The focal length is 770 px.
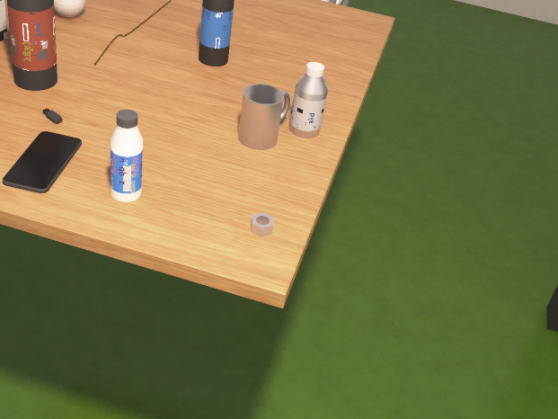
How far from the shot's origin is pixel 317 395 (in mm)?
2043

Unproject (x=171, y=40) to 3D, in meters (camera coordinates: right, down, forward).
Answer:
(-0.223, -0.350, 1.579)

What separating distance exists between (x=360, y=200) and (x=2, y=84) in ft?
5.240

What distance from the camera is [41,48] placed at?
1.315 metres

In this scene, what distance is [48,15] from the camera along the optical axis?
129.1 centimetres

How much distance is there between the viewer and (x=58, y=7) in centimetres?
155.8

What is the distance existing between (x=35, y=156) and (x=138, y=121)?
200 millimetres

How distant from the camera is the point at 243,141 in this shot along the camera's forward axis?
4.290ft

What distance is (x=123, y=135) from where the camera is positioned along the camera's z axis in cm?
108.7

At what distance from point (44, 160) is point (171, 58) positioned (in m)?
0.421

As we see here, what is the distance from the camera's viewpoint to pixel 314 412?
199.9 centimetres

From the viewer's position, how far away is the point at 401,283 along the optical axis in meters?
2.426

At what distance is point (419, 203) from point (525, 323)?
23.71 inches

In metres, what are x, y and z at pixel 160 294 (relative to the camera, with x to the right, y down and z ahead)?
(-0.347, 0.248, 2.251)

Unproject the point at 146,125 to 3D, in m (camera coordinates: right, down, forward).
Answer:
(-0.229, -0.145, 1.321)

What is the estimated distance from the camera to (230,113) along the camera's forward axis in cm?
138.6
